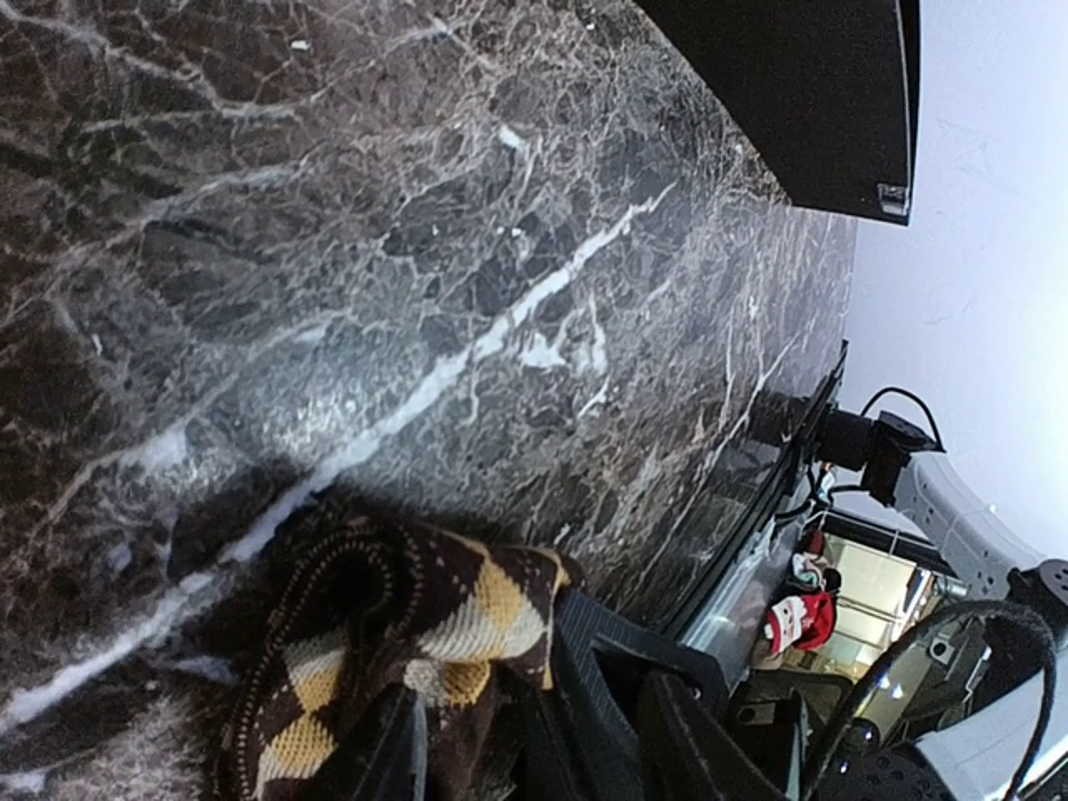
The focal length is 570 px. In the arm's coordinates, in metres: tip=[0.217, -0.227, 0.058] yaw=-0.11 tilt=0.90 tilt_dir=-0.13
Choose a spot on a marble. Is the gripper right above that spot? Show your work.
Marble: pixel (454, 262)
Where the gripper would land: (453, 655)
Error right in the picture ≈ 0.035 m
Error up in the picture ≈ 0.066 m
Picture right, in the arm's axes = (cos(yaw), sin(yaw)) = (cos(-0.11), sin(-0.11)) = (0.994, -0.110)
Picture up, in the arm's axes = (-sin(yaw), cos(yaw)) = (0.110, 0.994)
Move = error right · picture right + error up · picture up = 0.035 · (0.994, -0.110) + 0.066 · (0.110, 0.994) = (0.042, 0.062) m
Goal = tip + move = (0.217, -0.227) + (0.042, 0.062) = (0.259, -0.165) m
Length of the move = √(0.042² + 0.062²) = 0.075 m
Lined up (within 0.02 m)? 0.075 ≥ 0.02, so no
